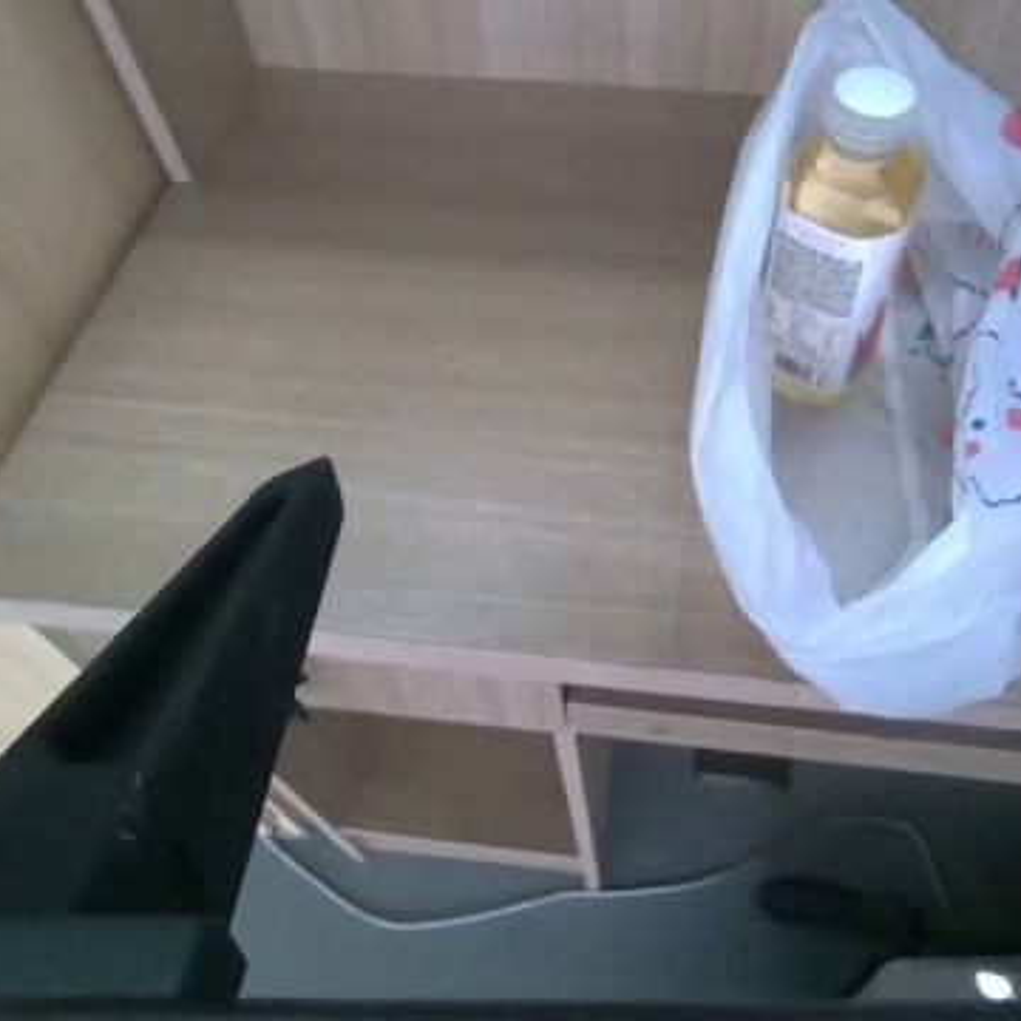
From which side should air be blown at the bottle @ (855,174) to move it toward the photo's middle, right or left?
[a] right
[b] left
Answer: [a] right
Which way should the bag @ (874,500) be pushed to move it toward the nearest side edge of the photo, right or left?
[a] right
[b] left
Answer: [a] right
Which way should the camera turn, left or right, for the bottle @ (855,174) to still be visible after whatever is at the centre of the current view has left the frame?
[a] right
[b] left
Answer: [a] right
